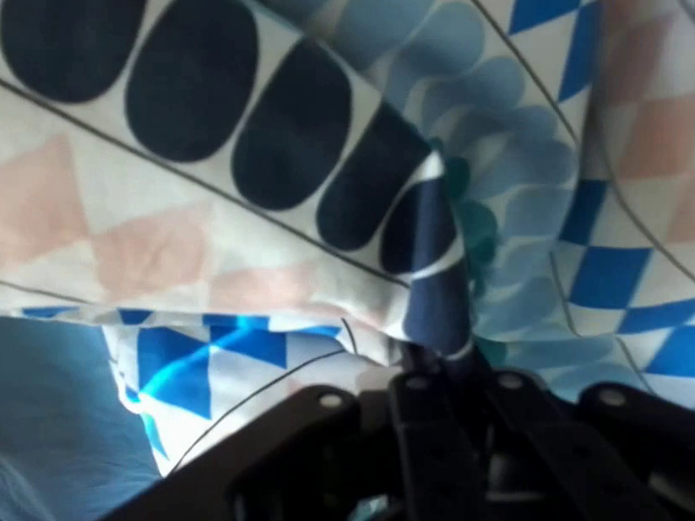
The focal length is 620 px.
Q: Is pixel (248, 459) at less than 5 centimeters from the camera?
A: No.
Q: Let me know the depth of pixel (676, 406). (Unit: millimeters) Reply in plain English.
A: The z-distance from the camera to pixel (676, 406) is 120 millimeters.
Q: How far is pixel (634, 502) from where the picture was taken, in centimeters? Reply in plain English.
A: Pixel (634, 502) lies at roughly 9 centimeters from the camera.
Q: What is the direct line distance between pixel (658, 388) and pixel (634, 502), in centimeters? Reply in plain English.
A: The distance of pixel (658, 388) from pixel (634, 502) is about 13 centimeters.
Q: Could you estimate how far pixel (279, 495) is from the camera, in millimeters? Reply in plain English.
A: The camera is separated from pixel (279, 495) by 104 millimeters.
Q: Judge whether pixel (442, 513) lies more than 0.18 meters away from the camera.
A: No.
